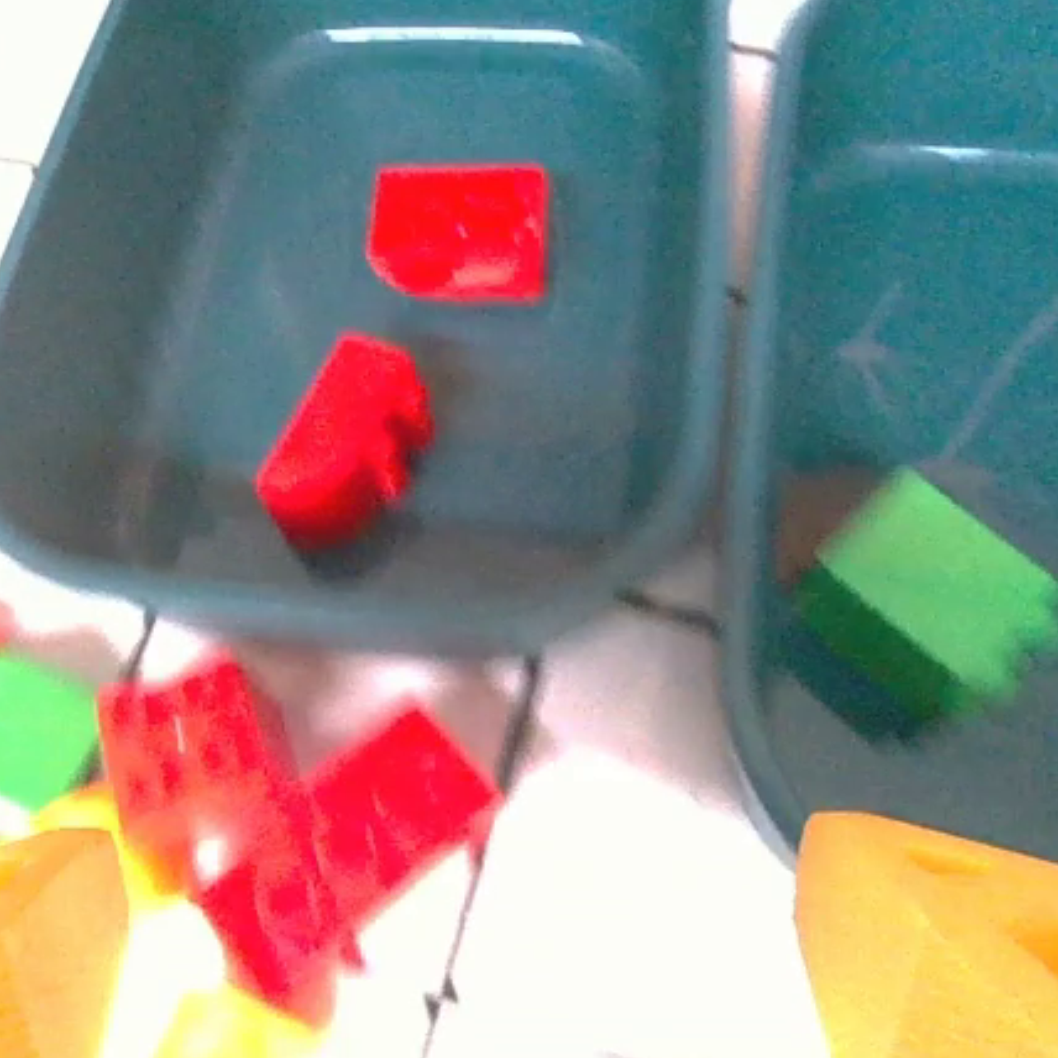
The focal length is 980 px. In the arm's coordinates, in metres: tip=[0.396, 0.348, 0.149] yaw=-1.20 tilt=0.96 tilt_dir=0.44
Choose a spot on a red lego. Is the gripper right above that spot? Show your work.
Red lego: at (339, 465)
Going straight down, the gripper lands at: (516, 968)
Gap right in the picture ≈ -0.036 m
Gap up in the picture ≈ 0.107 m
Picture right, in the arm's axes = (cos(yaw), sin(yaw)) = (cos(-1.20), sin(-1.20)) = (0.362, -0.932)
Picture up, in the arm's axes = (-sin(yaw), cos(yaw)) = (0.932, 0.362)
Move = gap right · picture right + gap up · picture up = -0.036 · (0.362, -0.932) + 0.107 · (0.932, 0.362) = (0.087, 0.072) m
Goal = tip + move = (0.396, 0.348) + (0.087, 0.072) = (0.483, 0.420) m
Length of the move = √(0.087² + 0.072²) = 0.113 m
Lined up (within 0.02 m)? 0.113 ≥ 0.02, so no
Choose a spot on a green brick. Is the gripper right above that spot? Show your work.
Green brick: at (21, 732)
Going straight down, the gripper lands at: (516, 968)
Gap right in the picture ≈ -0.109 m
Gap up in the picture ≈ 0.049 m
Picture right, in the arm's axes = (cos(yaw), sin(yaw)) = (cos(-1.20), sin(-1.20)) = (0.362, -0.932)
Picture up, in the arm's axes = (-sin(yaw), cos(yaw)) = (0.932, 0.362)
Move = gap right · picture right + gap up · picture up = -0.109 · (0.362, -0.932) + 0.049 · (0.932, 0.362) = (0.006, 0.119) m
Goal = tip + move = (0.396, 0.348) + (0.006, 0.119) = (0.402, 0.467) m
Length of the move = √(0.006² + 0.119²) = 0.119 m
Lined up (within 0.02 m)? 0.119 ≥ 0.02, so no
